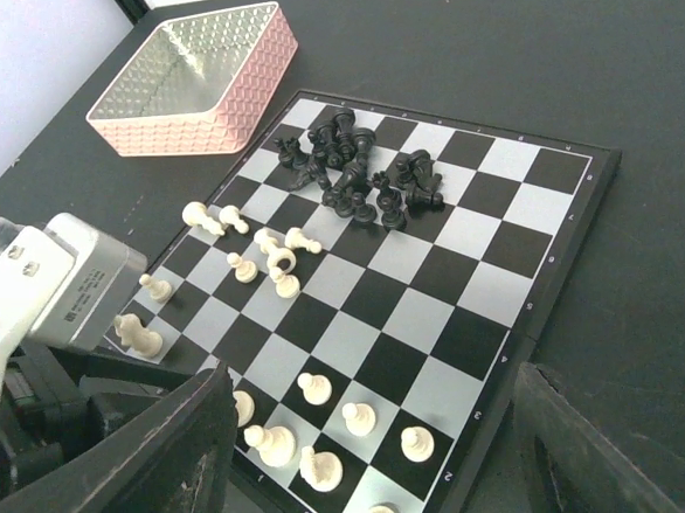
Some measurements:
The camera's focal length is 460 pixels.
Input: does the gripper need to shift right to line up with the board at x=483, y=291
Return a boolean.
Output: True
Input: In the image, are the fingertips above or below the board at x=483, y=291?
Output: Below
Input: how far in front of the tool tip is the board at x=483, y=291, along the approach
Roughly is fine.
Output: About 15 cm
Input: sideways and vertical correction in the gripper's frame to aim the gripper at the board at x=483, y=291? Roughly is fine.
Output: Right by 6 cm and down by 7 cm
